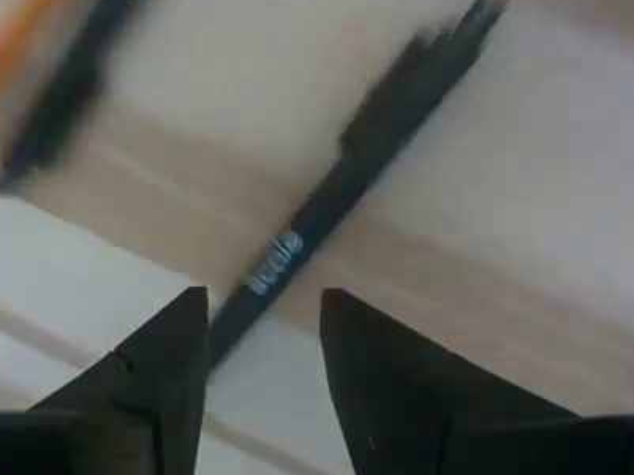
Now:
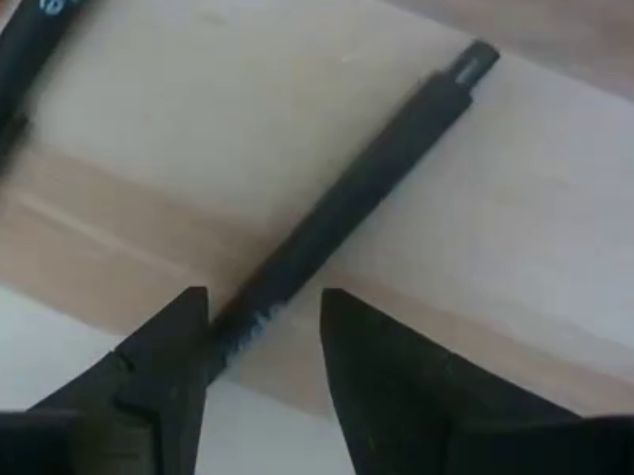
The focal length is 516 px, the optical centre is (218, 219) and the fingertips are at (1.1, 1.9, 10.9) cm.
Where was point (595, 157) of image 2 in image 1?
[603, 109]
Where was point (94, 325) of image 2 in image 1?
[157, 263]
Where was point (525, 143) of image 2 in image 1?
[532, 93]
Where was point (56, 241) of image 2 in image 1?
[126, 188]
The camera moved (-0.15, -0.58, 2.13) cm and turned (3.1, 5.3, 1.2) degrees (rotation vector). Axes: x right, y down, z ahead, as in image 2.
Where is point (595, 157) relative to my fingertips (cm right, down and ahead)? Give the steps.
Same point in image 1: (603, 109)
Lens distortion: small
Without the rotation = (603, 109) rotated by (-3.1, -5.3, -1.2) degrees = (528, 137)
Disparity in x = 528 - 595 = -67 px
Pixels from centre = 528 - 218 = 310 px
Depth = (focal length * move right - pixels from centre * move ahead) / disparity = (516 * (-0.15) - 310 * 2.13) / (-67) = (-77.4 - 660.3) / (-67) = -737.7 / (-67) = 11.0 cm
Right of the camera = (x - centre x) * depth / focal length = (595 - 218) * 11.0 / 516 = 8.0 cm
Down from the camera = (y - centre y) * depth / focal length = (157 - 219) * 11.0 / 516 = -1.3 cm
Offset = (right, down, depth) - fingertips = (8.0, -1.3, 11.0) - (1.1, 1.9, 10.9) = (6.9, -3.2, 0.1) cm
Between the fingers? no
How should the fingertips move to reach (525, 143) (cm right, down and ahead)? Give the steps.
Same point in image 1: (532, 93)
Lens distortion: small
Without the rotation = (532, 93) rotated by (-3.1, -5.3, -1.2) degrees = (465, 122)
Disparity in x = 465 - 525 = -60 px
Pixels from centre = 465 - 218 = 247 px
Depth = (focal length * move right - pixels from centre * move ahead) / disparity = (516 * (-0.15) - 247 * 2.13) / (-60) = (-77.4 - 526.11) / (-60) = -603.51 / (-60) = 10.1 cm
Right of the camera = (x - centre x) * depth / focal length = (525 - 218) * 10.1 / 516 = 6.0 cm
Down from the camera = (y - centre y) * depth / focal length = (143 - 219) * 10.1 / 516 = -1.5 cm
Offset = (right, down, depth) - fingertips = (6.0, -1.5, 10.1) - (1.1, 1.9, 10.9) = (4.9, -3.4, -0.8) cm
Between the fingers? no
